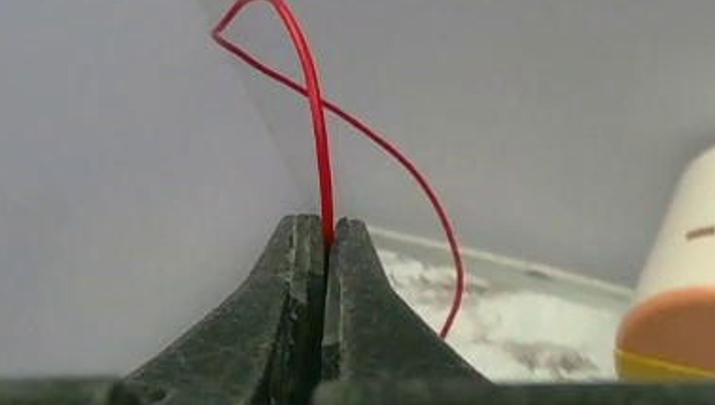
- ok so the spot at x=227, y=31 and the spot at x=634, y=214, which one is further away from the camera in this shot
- My answer is the spot at x=227, y=31.
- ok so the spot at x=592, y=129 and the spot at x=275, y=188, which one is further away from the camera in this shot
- My answer is the spot at x=275, y=188.
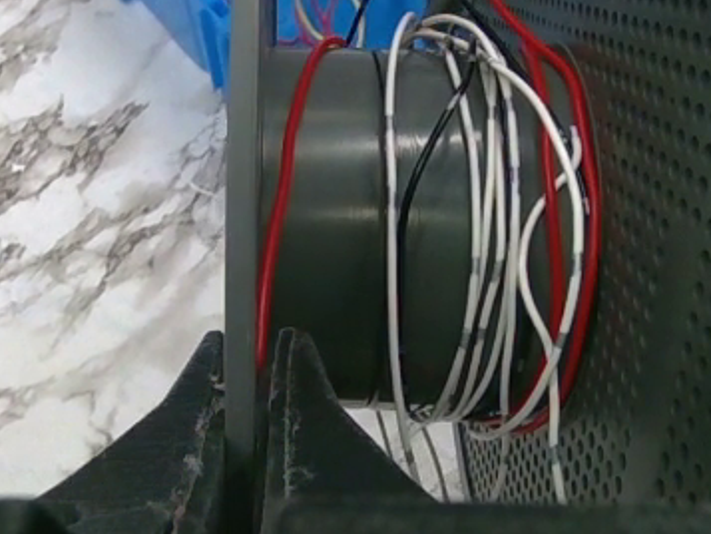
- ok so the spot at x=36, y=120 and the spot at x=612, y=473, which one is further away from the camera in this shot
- My answer is the spot at x=36, y=120.
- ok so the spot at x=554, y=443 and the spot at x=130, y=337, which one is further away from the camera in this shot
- My answer is the spot at x=130, y=337.
